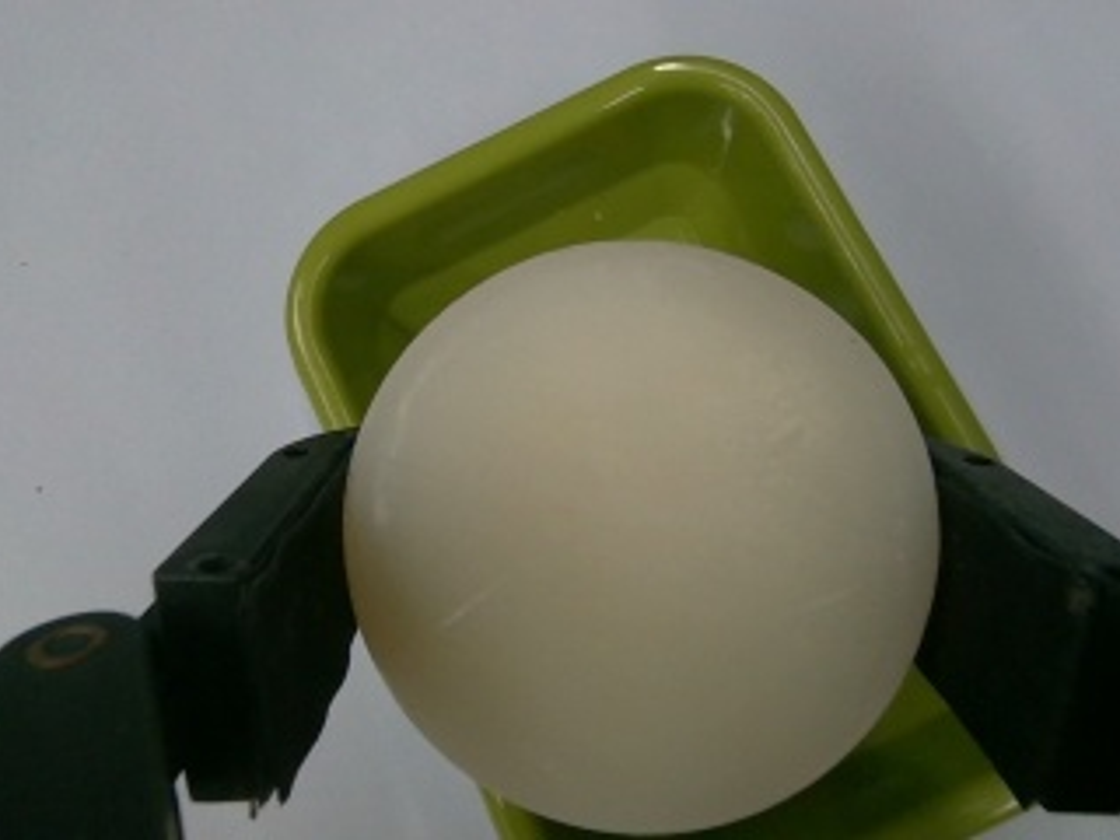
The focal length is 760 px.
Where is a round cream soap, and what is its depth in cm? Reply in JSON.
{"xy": [638, 509], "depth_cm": 7.6}
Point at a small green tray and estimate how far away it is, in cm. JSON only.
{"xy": [670, 155], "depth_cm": 13.8}
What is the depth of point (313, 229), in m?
0.17
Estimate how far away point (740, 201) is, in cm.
13.8
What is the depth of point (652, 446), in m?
0.07
